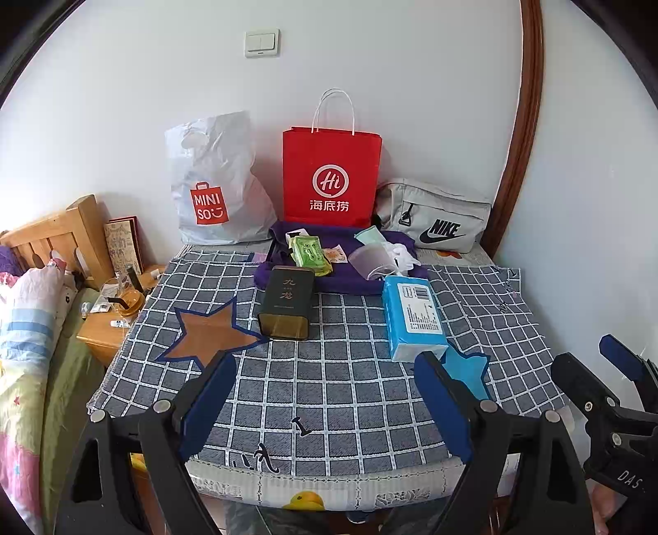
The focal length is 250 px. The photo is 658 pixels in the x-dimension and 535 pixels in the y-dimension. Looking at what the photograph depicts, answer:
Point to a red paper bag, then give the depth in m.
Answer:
(331, 179), 0.559 m

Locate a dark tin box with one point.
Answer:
(286, 303)

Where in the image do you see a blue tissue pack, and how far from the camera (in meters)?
(413, 317), 0.391 meters

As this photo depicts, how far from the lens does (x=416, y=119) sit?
559 millimetres

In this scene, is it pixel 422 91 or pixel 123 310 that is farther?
pixel 422 91

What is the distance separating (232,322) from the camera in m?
0.425

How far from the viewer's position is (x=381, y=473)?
0.839ft

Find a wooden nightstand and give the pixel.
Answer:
(103,329)

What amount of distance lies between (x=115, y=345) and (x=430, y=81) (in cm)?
115.3

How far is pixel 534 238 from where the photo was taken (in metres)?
0.578

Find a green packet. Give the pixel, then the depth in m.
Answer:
[309,251], 0.495 m

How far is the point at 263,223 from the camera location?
0.596 metres

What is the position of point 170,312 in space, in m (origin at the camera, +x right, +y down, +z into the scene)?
(-0.295, 0.050, 0.417)

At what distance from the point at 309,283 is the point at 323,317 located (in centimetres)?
7.0

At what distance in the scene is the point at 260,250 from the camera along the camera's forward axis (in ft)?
1.955

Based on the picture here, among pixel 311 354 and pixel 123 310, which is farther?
pixel 123 310

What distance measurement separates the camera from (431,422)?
0.311 meters

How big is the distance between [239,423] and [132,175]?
0.807 meters

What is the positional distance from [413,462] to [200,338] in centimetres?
38.3

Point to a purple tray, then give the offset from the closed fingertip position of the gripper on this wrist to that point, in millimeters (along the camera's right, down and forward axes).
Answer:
(279,237), offset (-108, -151, 460)

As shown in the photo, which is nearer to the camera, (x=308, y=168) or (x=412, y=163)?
(x=308, y=168)

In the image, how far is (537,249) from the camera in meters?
0.569

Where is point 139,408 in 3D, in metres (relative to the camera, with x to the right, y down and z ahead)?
(-0.278, 0.183, 0.269)
